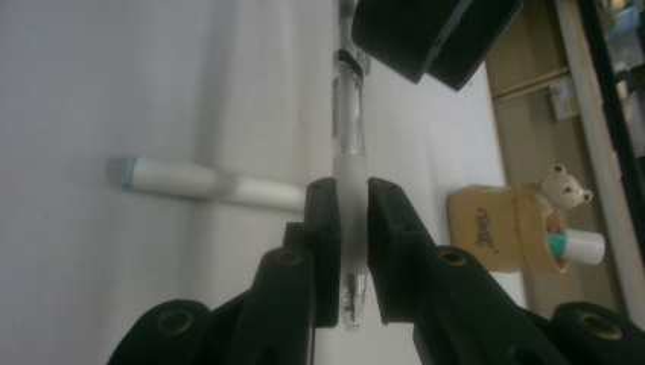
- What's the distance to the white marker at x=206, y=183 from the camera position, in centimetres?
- ~13.2 centimetres
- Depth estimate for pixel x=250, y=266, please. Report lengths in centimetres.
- ~14.9 centimetres
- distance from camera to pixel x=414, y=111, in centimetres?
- ~30.2 centimetres
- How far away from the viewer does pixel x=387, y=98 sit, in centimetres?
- ~27.0 centimetres
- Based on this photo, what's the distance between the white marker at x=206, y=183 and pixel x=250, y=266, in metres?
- ~0.044 metres
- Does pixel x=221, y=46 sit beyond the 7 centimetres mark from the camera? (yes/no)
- yes
